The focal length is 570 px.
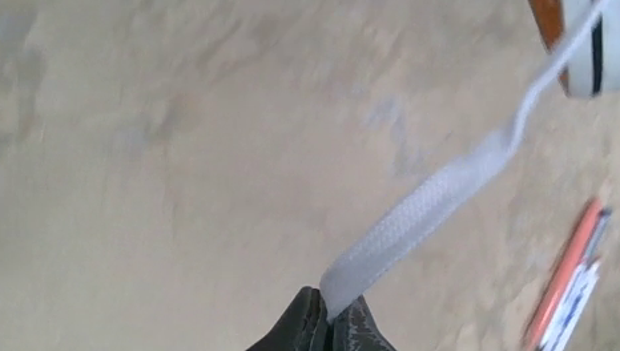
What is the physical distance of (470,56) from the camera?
41.2 cm

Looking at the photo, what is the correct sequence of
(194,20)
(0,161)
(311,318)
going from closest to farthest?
(311,318) → (0,161) → (194,20)

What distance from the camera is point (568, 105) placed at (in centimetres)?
45.0

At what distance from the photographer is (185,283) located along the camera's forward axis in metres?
0.307

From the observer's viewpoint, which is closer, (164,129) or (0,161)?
(0,161)

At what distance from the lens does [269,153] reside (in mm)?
337

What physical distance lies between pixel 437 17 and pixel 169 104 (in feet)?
0.657

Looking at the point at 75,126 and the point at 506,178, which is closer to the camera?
the point at 75,126

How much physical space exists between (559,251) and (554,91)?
0.129 m

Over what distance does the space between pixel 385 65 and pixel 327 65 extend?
4.3 cm

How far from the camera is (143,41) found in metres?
0.316

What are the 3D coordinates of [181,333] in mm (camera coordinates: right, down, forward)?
(-66, 83, 303)

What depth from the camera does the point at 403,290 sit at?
1.188 feet

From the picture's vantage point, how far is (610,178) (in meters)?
0.461

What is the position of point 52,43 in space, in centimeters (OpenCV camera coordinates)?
(-12.6, -6.5, 29.7)

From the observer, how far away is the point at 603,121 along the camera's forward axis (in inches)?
18.38

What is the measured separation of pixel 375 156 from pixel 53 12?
0.638ft

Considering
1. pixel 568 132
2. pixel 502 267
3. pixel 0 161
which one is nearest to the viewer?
pixel 0 161

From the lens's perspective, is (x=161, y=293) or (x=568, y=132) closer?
(x=161, y=293)

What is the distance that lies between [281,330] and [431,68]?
1.045 ft

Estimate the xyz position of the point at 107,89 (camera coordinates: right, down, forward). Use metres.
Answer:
(-0.103, -0.043, 0.305)

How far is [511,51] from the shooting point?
430 millimetres

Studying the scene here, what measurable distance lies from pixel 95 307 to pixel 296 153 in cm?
13.7
